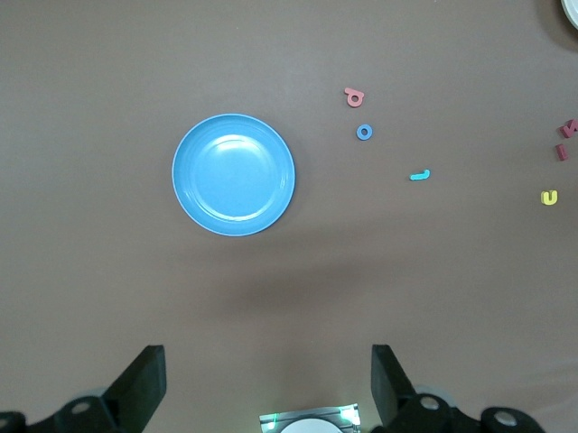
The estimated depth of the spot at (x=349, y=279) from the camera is 63 centimeters.
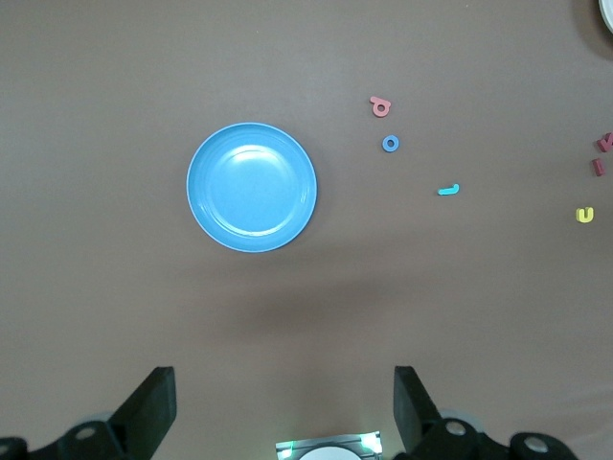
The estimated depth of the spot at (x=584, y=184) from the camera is 59 centimeters.
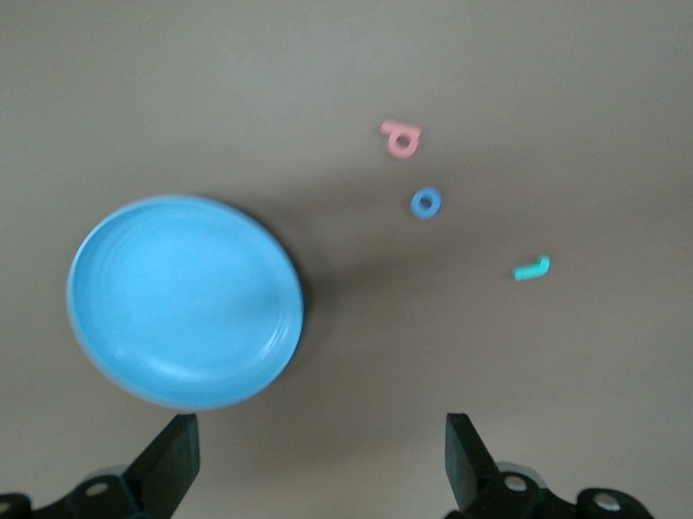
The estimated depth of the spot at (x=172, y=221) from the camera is 35 centimeters.
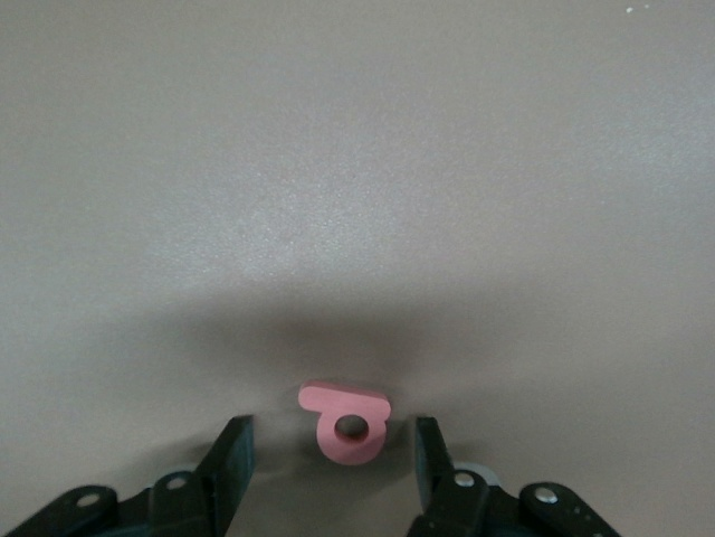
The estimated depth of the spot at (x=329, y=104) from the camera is 16 centimeters.
